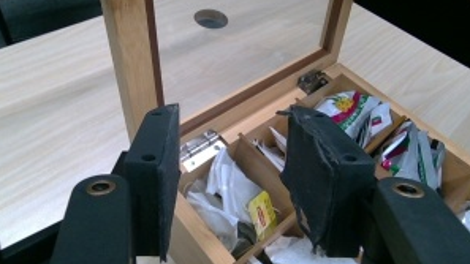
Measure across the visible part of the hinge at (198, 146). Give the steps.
True span: about 1.9 cm
Edges: (193, 138), (206, 159)
Span in the image = sqrt((206 - 193)^2 + (159 - 138)^2) = 25 px
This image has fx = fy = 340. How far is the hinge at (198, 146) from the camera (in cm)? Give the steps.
Distance from the camera = focal length * true span / span in the image = 340 * 1.9 / 25 = 25.8 cm
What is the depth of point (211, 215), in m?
0.22
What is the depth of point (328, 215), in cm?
7.7
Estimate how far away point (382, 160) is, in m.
0.27
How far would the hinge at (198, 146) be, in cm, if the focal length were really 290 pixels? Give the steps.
Distance from the camera = focal length * true span / span in the image = 290 * 1.9 / 25 = 22.0 cm
